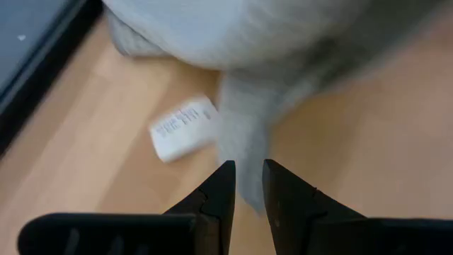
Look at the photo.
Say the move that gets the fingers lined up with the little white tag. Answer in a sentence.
For the TCP to aim directly at the little white tag, the required in-plane correction is 4.3 cm to the left and 0.1 cm up.
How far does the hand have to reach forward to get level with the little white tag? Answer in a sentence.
Counting only the direction the gripper points, the little white tag is ahead of the jaw tips by 5.8 cm.
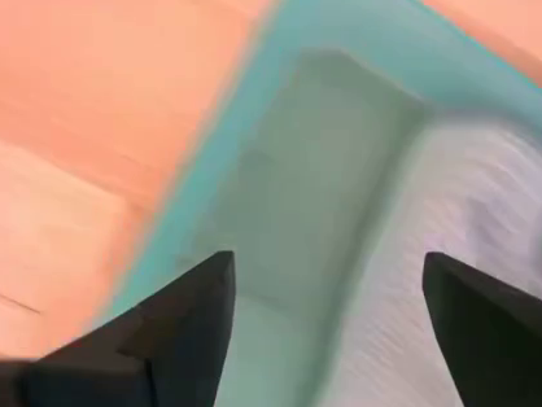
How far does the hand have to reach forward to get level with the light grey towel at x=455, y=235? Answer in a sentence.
Counting only the direction the gripper points, the light grey towel at x=455, y=235 is ahead of the jaw tips by 6.9 cm.
